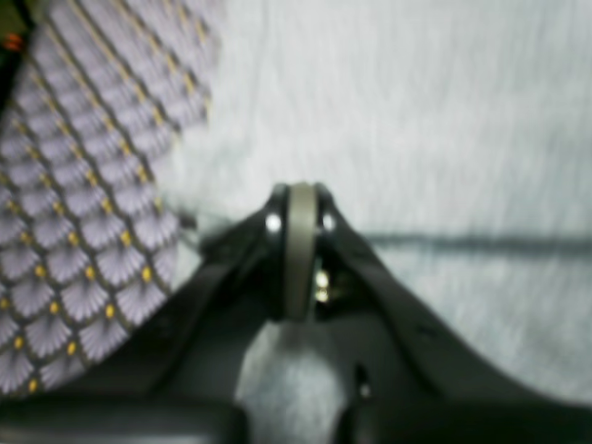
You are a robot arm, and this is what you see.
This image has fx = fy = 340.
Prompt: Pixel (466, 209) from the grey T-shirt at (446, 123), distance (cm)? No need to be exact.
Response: ~4cm

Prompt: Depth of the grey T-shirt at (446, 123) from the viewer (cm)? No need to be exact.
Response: ~14cm

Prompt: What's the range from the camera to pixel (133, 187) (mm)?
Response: ~193mm

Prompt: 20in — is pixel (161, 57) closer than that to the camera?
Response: Yes

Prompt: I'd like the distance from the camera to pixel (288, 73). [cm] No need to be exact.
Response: ~18cm

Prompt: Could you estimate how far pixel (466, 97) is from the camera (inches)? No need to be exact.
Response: ~6in

